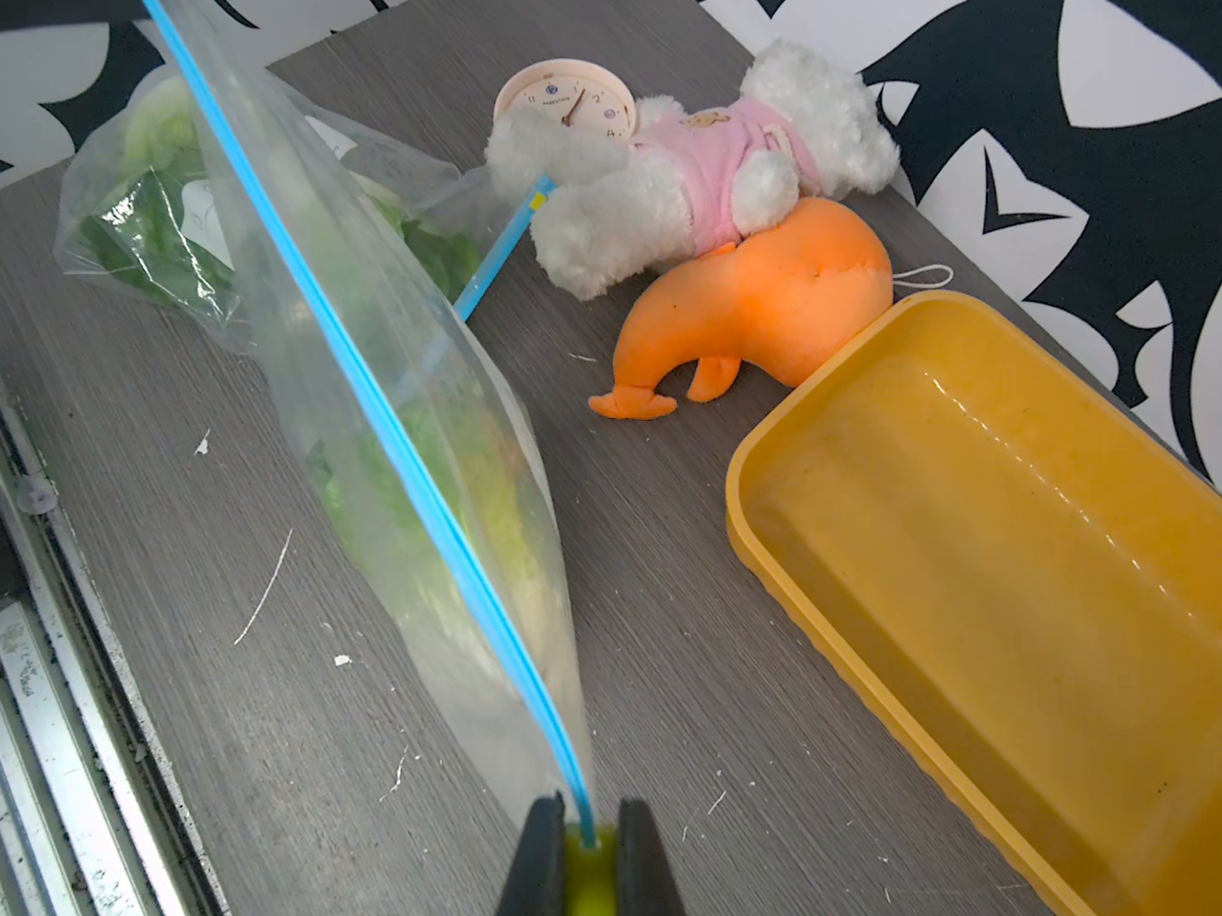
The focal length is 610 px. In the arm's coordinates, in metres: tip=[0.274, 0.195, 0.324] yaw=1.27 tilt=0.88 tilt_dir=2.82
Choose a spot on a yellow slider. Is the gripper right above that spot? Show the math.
Yellow slider: at (590, 883)
Going straight down, the gripper lands at: (609, 830)
Error right in the picture ~ -0.003 m
Error up in the picture ~ -0.005 m
Picture right, in the arm's axes = (cos(yaw), sin(yaw)) = (cos(1.27), sin(1.27)) = (0.296, 0.955)
Picture up, in the arm's axes = (-sin(yaw), cos(yaw)) = (-0.955, 0.296)
Move = error right * picture right + error up * picture up = -0.003 * (0.296, 0.955) + (-0.005) * (-0.955, 0.296) = (0.004, -0.004) m
New position = tip + move = (0.274, 0.195) + (0.004, -0.004) = (0.278, 0.191) m
Distance to move = sqrt(0.004**2 + (-0.004)**2) = 0.006 m
Lined up (within 0.02 m)? 0.006 < 0.02, so yes
